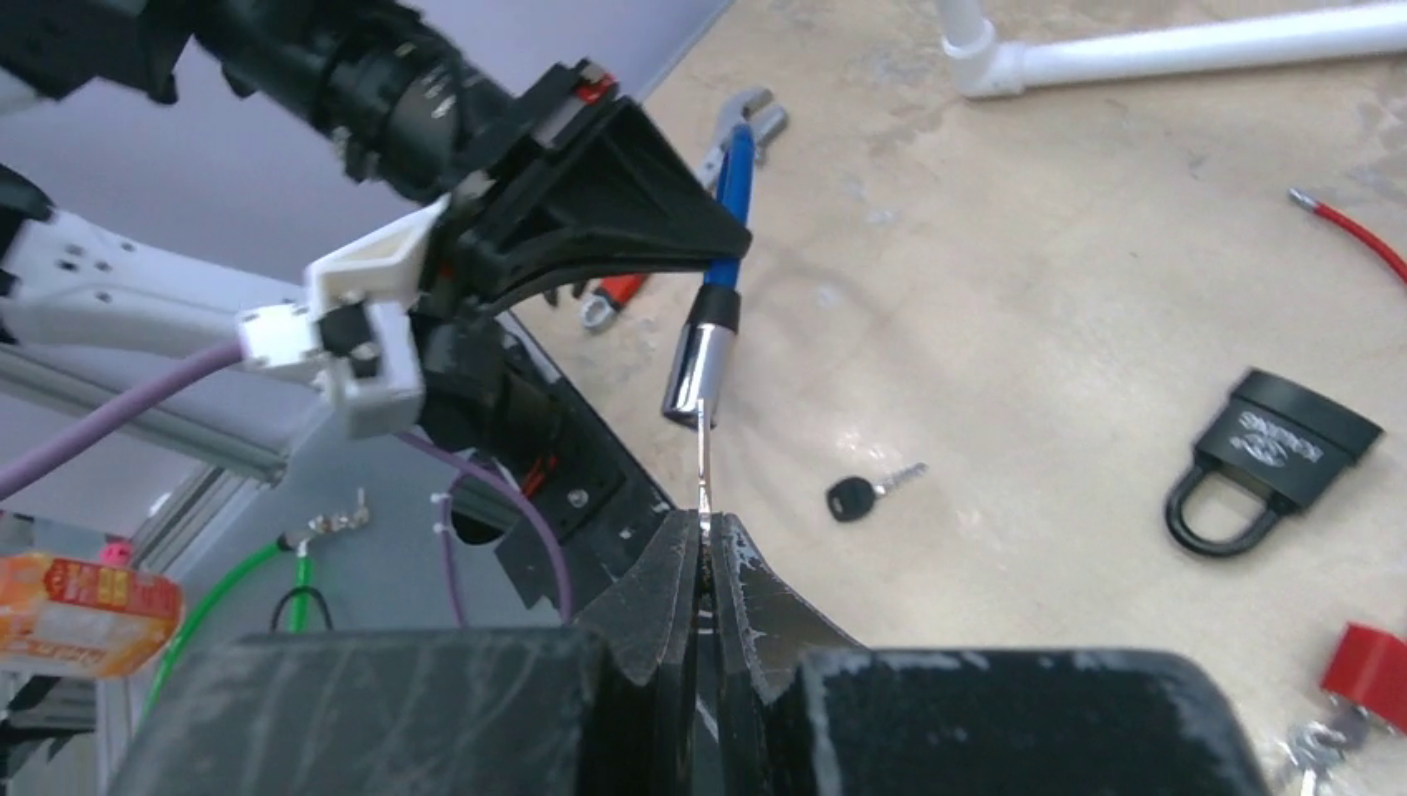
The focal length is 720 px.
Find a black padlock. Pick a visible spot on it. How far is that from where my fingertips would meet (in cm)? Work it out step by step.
Where the fingertips would meet: at (707, 535), depth ≈ 14.8 cm
Black padlock: at (1281, 440), depth ≈ 32.3 cm
Forward = object depth − fingertip depth = 32.3 − 14.8 = 17.5 cm
Right of the fingertips ≈ 25.8 cm
Down from the fingertips ≈ -1.1 cm
Distance = √(forward² + right² + down²) = √(17.5² + 25.8² + (-1.1)²) = 31.2 cm
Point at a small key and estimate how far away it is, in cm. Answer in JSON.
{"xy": [851, 496], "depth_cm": 43.4}
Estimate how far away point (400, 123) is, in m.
0.25
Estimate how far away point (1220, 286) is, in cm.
38.7
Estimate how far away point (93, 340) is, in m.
0.40
